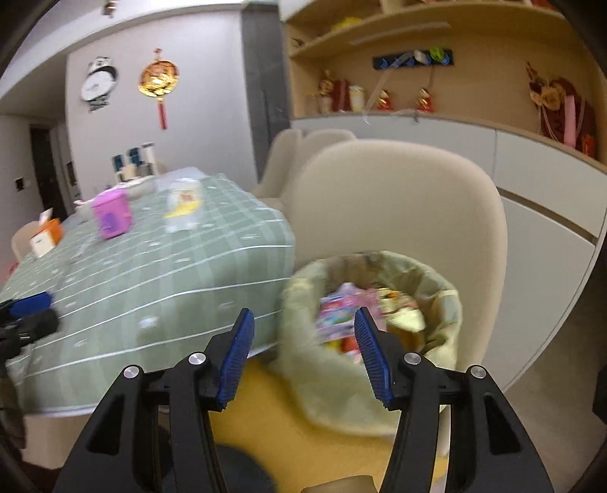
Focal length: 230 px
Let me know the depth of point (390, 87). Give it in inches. about 36.6 in
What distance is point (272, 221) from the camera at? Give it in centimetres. about 34.7 cm
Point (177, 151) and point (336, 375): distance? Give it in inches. about 87.9 in
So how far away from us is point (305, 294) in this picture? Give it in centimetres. about 29.2 cm
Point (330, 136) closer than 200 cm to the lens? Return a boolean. true
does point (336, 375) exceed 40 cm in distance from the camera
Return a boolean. false
